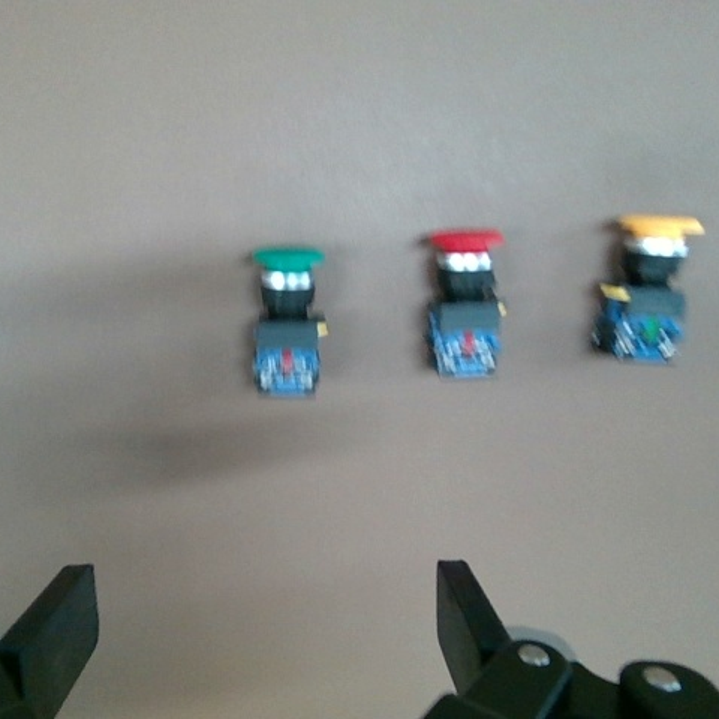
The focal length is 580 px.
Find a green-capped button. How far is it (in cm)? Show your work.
Location: (273, 258)
Opposite edges: (253, 259), (322, 259)
Span in the image = 322 - 253 = 69 px
Real span ~ 3.6 cm
Depth = focal length * real span / span in the image = 580 * 3.6 / 69 = 30.3 cm
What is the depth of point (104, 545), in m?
0.359
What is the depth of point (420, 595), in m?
0.374
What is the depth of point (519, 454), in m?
0.355
